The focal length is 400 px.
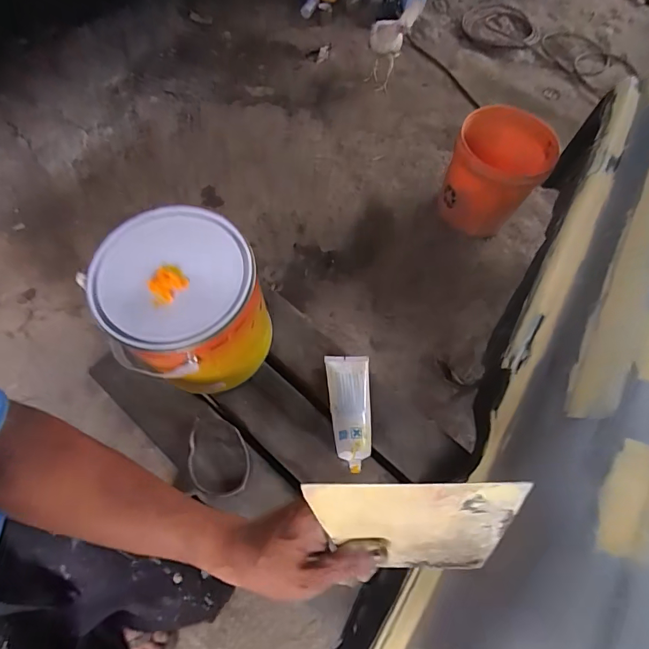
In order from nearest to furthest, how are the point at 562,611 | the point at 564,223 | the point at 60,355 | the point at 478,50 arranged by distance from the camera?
the point at 562,611, the point at 564,223, the point at 60,355, the point at 478,50

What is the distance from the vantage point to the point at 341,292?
4.247ft

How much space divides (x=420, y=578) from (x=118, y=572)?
359 mm

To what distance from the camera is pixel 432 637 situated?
1.183 ft

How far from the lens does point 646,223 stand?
19.46 inches

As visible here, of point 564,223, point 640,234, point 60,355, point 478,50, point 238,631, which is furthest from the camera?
point 478,50

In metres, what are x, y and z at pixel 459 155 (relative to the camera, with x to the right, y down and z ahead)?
(0.429, -0.538, 1.275)

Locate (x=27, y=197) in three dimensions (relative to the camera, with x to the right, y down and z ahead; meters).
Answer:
(-1.060, -0.451, 1.432)

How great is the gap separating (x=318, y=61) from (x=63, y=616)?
2.357 meters

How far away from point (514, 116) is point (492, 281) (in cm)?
50.5

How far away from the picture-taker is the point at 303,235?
55.05 inches

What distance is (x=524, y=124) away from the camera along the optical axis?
1.252 meters

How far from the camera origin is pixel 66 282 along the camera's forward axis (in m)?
1.226

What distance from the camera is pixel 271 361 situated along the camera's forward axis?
52.7 centimetres

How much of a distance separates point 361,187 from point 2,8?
111.8cm

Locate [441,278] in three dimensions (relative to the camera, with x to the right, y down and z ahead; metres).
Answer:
(0.388, -0.152, 1.334)

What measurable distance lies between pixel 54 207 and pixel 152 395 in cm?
126.4

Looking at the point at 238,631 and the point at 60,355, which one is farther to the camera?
the point at 60,355

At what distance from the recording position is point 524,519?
14.12 inches

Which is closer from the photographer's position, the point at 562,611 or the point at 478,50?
the point at 562,611

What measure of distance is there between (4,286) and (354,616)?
4.556 feet

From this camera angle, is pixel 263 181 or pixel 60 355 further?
pixel 263 181

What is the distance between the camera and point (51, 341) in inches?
47.58
